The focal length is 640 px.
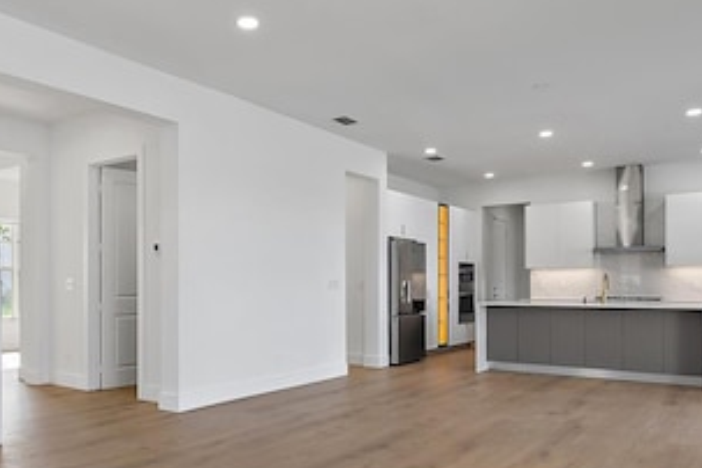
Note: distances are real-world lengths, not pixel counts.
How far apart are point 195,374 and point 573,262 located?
6.61m

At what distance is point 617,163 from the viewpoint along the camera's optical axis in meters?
9.76

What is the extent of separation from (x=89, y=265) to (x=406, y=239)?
174 inches

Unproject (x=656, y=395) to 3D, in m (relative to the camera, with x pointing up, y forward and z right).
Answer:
(-1.62, 6.44, 3.02)

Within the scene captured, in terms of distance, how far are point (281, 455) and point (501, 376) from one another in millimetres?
4298

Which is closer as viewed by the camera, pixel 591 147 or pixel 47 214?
pixel 47 214

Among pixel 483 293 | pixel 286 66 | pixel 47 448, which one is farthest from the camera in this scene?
pixel 483 293

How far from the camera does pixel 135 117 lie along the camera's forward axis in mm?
5401

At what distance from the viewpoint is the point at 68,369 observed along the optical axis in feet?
22.5

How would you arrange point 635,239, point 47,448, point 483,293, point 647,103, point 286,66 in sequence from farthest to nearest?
point 483,293 → point 635,239 → point 647,103 → point 286,66 → point 47,448

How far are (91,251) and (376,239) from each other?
3628mm

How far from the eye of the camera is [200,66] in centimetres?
535

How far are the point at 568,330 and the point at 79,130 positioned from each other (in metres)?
6.10

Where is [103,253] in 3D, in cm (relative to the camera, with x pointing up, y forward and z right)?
(-23, 678, -271)

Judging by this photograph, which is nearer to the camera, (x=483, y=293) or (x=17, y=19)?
(x=17, y=19)

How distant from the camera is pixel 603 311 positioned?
763 centimetres

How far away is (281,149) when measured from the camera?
22.8 ft

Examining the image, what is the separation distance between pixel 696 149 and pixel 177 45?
7.14m

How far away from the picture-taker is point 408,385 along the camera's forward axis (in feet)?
23.0

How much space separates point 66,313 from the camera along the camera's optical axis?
22.7 feet

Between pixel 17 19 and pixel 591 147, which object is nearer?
pixel 17 19

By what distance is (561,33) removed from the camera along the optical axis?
4.80 m

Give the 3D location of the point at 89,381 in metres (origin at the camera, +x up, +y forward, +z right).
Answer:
(-1.59, 6.55, -2.82)
